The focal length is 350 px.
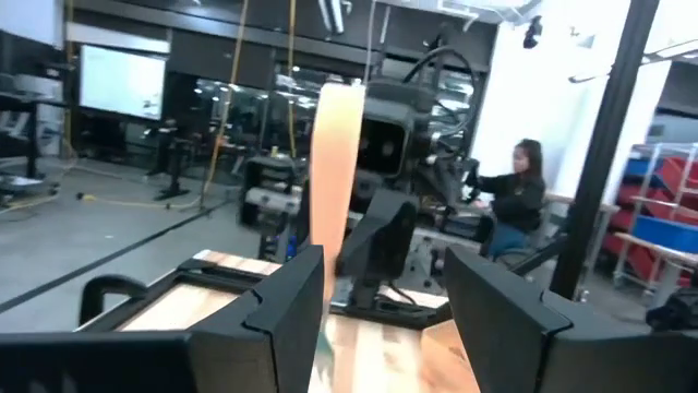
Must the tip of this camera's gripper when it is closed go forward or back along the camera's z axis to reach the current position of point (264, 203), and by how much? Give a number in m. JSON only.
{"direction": "forward", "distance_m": 0.151}

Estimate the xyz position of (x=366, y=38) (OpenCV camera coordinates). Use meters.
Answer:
(0.186, -2.065, 4.517)

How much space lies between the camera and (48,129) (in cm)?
371.6

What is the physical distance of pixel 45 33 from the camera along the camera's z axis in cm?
373.6

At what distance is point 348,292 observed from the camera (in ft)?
2.429

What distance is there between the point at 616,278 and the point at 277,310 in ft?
16.092

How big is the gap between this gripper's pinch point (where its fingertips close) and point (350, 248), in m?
0.065

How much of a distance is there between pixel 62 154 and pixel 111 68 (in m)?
1.187

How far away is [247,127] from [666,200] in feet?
16.313

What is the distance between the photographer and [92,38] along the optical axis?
4372 mm

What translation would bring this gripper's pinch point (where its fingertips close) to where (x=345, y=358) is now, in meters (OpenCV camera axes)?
(-0.022, 0.230, 0.443)

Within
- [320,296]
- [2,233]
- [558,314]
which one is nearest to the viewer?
[558,314]

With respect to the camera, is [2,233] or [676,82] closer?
[2,233]

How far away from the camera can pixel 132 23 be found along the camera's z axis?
436.5cm

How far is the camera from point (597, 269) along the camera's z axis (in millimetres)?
4128

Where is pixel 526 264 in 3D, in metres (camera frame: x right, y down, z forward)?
(0.325, 0.121, 0.657)

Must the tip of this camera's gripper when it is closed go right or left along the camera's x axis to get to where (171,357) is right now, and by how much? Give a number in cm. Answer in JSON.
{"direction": "left", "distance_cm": 2.8}

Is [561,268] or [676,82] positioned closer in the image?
[561,268]

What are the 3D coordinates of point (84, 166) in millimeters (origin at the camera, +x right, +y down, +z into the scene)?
(-3594, -447, 4686)

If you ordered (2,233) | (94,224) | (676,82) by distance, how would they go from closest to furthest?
(2,233) < (94,224) < (676,82)

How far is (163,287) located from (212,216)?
3439 mm

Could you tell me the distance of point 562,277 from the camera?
0.655m

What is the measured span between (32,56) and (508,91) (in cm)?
505.4

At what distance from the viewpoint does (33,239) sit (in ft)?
8.498

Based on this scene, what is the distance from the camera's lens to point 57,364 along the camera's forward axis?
3.6cm

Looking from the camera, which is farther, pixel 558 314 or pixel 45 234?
pixel 45 234

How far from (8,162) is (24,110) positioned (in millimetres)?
528
